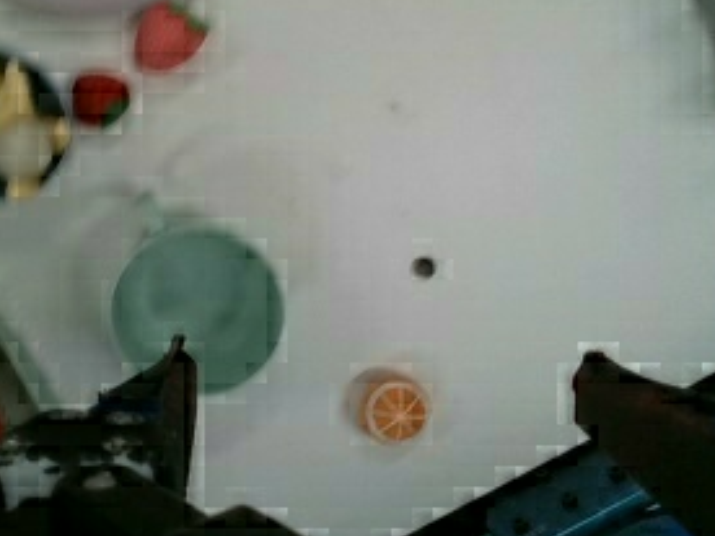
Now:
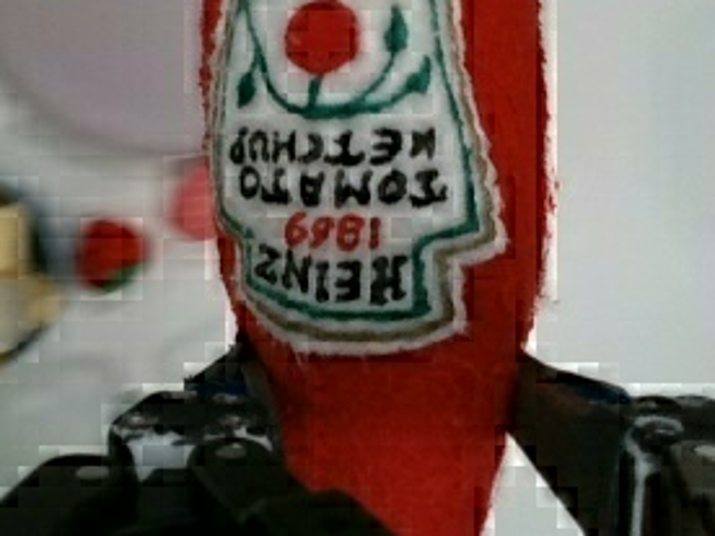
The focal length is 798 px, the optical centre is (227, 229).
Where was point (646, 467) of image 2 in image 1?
on the gripper
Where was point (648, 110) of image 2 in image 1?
[565, 267]
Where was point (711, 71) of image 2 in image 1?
[605, 228]
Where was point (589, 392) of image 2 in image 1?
on the gripper
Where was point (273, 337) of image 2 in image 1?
moved
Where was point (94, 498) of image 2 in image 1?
on the gripper
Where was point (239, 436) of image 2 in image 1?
on the gripper
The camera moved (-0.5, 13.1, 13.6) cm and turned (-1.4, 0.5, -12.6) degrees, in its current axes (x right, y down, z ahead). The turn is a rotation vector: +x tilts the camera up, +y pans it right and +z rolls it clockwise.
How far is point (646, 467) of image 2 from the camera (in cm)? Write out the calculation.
In image 1: it moves with the camera, so can't triangulate
Depth by eye ≈ 11.7 cm
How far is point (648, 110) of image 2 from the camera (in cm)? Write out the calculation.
In image 1: (565, 267)
Lens distortion: small
Corrected for the turn = (565, 267) rotated by (1.4, -0.5, 12.6) degrees = (542, 319)
Disparity in y = 319 − 110 = 209 px
Pixels from centre = 319 − 229 = 90 px
Depth = (focal length × move down − pixels from centre × move ahead) / disparity = (798 × 13.1 − 90 × 13.6) / 209 = (10453.8 − 1224) / 209 = 9229.8 / 209 = 44.2 cm
